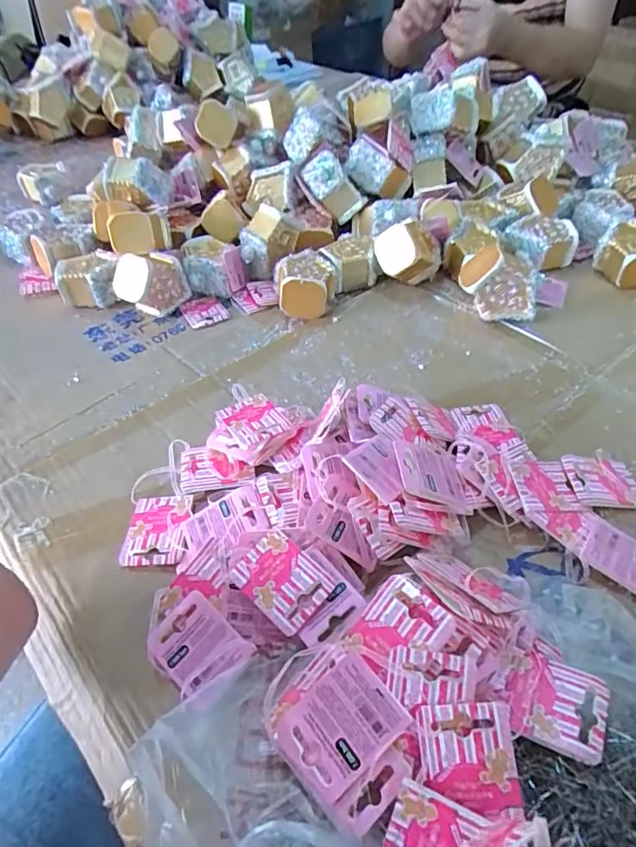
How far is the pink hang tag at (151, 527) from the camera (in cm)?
39.4
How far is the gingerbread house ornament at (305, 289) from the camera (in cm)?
60.3
